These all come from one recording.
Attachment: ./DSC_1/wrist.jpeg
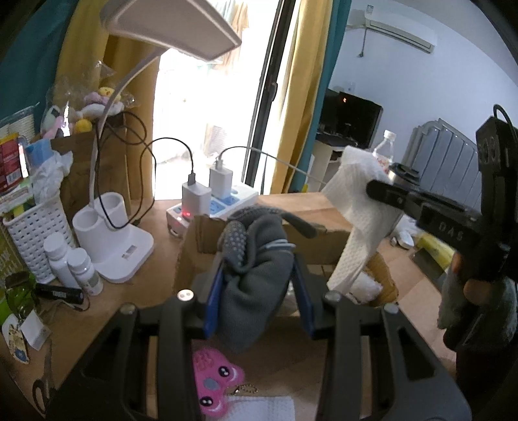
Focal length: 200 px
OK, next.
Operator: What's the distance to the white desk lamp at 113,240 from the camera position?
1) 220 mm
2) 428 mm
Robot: 1)
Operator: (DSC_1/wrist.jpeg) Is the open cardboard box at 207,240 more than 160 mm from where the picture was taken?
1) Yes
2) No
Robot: 1)
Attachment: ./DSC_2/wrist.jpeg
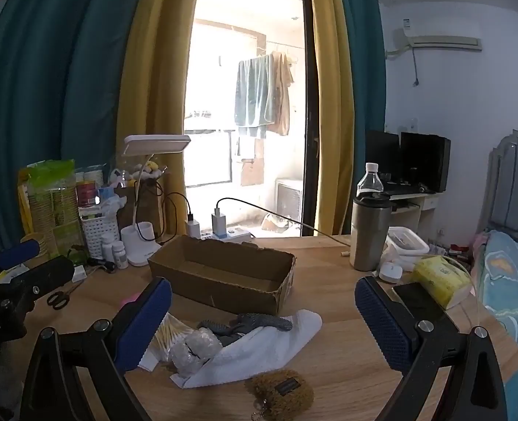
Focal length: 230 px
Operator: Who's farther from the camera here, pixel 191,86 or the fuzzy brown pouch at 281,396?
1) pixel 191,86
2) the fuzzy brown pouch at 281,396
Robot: 1)
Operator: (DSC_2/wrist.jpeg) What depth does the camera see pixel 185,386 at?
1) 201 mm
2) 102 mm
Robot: 1)
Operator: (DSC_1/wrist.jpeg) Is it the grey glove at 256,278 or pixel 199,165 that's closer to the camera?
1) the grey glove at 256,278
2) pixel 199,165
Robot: 1)
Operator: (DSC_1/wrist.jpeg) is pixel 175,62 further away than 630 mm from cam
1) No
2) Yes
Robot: 2)
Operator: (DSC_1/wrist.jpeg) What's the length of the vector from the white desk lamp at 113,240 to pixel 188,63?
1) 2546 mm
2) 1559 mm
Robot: 2)
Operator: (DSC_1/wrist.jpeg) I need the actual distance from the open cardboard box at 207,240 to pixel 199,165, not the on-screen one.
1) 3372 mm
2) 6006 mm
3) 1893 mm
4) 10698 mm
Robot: 3)
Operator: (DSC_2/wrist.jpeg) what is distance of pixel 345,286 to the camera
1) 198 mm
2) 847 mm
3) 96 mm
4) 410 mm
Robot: 4)
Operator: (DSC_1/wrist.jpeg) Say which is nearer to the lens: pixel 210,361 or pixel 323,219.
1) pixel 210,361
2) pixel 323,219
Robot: 1)
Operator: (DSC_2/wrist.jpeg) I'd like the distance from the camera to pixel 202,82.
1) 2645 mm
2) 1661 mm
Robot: 2)
